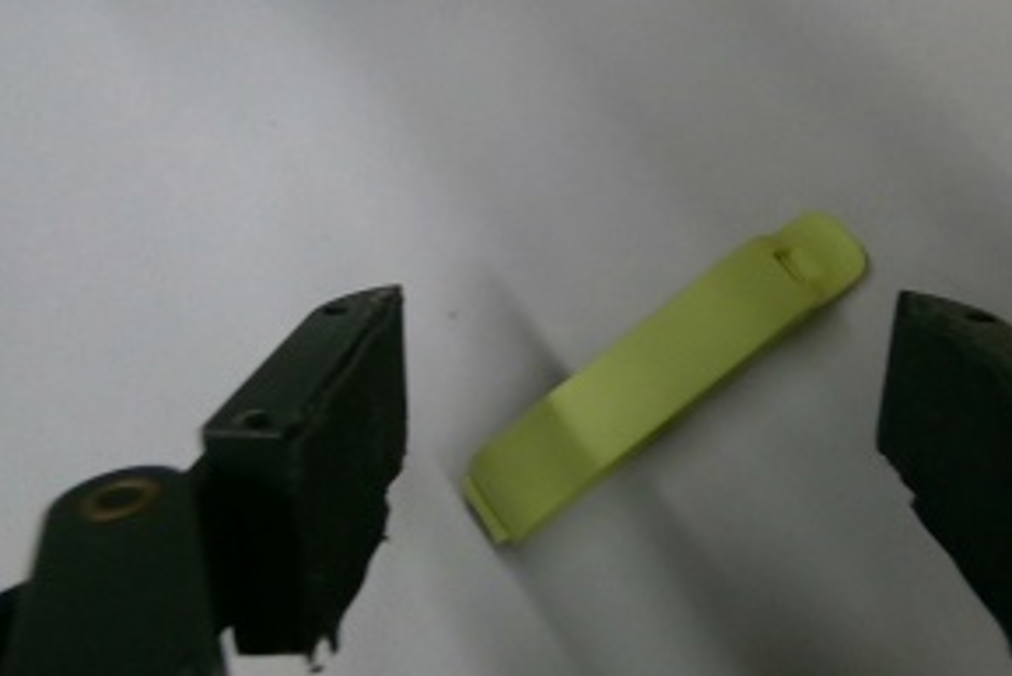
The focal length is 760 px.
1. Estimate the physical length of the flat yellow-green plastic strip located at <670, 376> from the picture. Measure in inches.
Roughly 2.7 inches.
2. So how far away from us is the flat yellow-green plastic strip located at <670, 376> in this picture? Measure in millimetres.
Roughly 106 millimetres.
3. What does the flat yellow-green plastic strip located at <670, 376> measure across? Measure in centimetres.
Roughly 1.4 centimetres.
